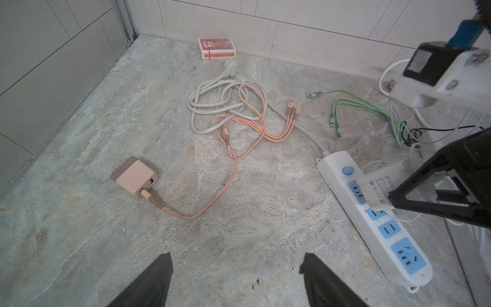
The side-to-side move that centers the gripper on the plug at [133, 176] is 14.2 centimetres to the left.
